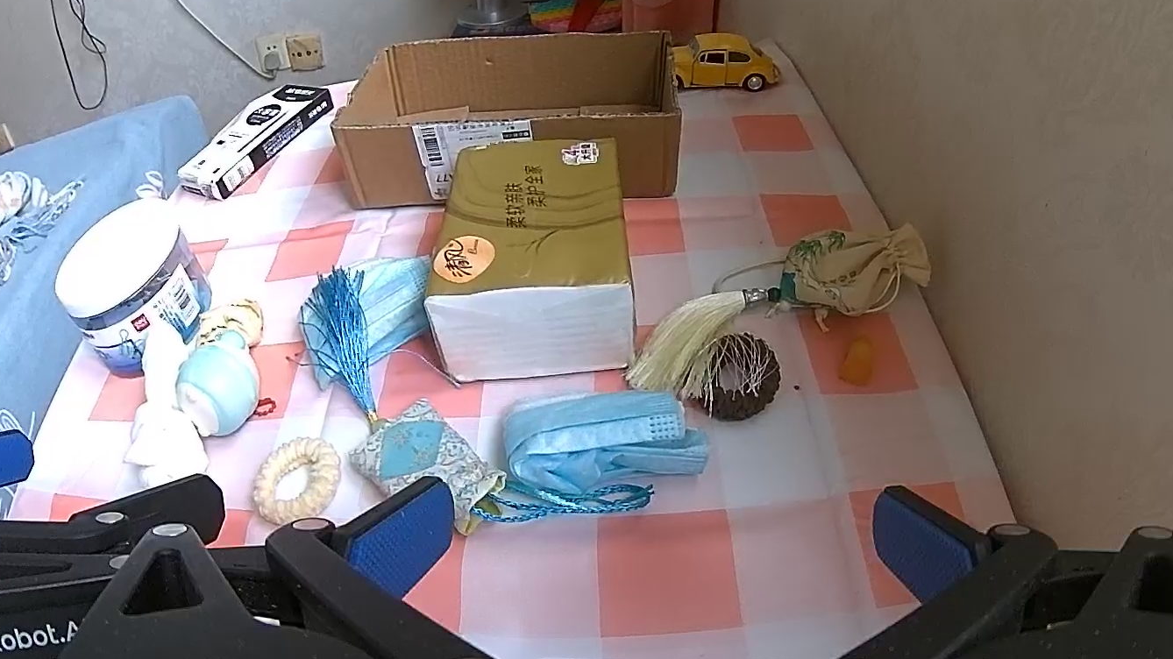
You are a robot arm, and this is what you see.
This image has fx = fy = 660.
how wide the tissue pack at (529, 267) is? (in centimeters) 9.2 centimeters
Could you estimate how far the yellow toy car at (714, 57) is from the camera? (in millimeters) 524 millimeters
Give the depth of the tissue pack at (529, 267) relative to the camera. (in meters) 0.290 meters
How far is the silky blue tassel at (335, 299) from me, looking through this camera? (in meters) 0.312 meters
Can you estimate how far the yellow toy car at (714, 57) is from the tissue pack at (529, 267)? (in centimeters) 32.9 centimeters
